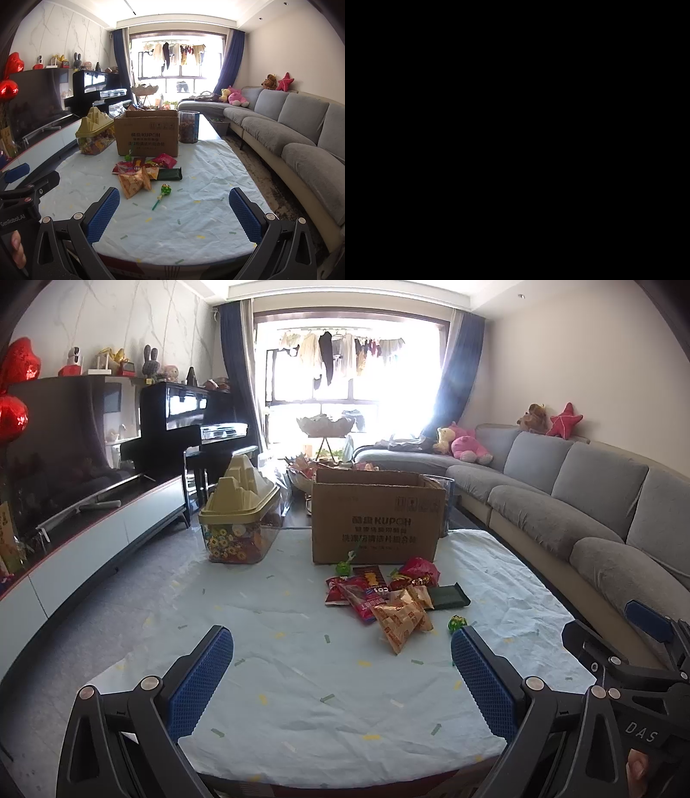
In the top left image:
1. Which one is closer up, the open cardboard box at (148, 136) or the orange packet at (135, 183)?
the orange packet
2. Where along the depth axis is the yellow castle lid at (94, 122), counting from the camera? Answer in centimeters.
49.6 centimeters
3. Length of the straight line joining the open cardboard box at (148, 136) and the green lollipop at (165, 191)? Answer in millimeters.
218 millimeters
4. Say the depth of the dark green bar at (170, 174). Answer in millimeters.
380 millimeters
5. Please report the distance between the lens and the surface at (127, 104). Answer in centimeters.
252.4 centimeters
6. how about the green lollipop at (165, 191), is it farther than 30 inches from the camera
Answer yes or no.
no
